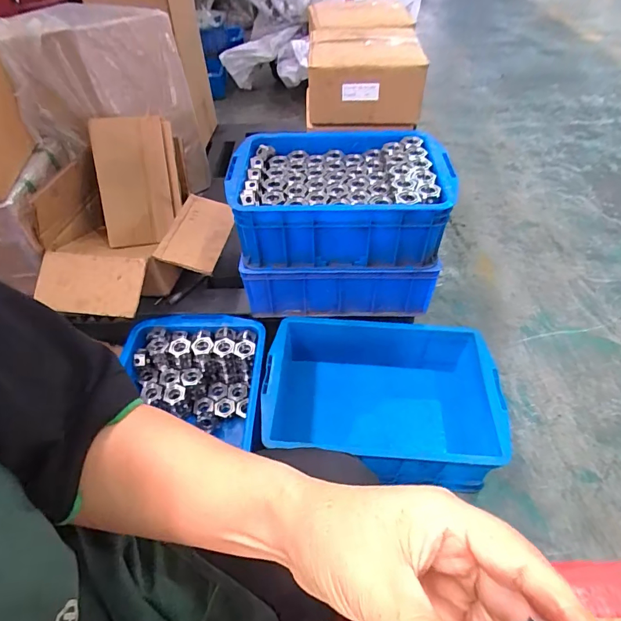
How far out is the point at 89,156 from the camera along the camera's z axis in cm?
100.2

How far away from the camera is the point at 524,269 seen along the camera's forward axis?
1.287m

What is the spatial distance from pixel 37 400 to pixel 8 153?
1.125m

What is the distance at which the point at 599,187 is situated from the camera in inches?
62.73

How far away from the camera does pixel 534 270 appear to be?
1.284m

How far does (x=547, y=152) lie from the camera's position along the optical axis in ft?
5.838

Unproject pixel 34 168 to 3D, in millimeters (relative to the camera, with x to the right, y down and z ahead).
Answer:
(-666, -344, 990)

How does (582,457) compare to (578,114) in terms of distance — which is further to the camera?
(578,114)

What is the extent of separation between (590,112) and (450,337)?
1.960 m

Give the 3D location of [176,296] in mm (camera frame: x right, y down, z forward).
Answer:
(-316, -34, 971)

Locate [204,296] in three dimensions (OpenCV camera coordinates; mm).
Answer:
(-256, -33, 987)

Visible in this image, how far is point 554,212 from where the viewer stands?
4.810 ft

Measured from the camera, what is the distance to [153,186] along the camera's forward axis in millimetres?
984

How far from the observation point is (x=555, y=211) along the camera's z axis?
4.833 ft

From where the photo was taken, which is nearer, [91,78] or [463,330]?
[463,330]

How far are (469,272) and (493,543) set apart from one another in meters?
1.211

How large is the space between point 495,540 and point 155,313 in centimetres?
91.2

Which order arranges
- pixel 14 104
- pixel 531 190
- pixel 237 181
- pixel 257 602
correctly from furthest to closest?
pixel 531 190 > pixel 14 104 > pixel 237 181 > pixel 257 602

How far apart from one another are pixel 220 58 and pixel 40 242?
1941 millimetres

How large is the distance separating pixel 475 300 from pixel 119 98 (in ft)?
3.585

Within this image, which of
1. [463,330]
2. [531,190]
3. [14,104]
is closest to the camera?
[463,330]

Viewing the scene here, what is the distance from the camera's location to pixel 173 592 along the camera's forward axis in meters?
0.325
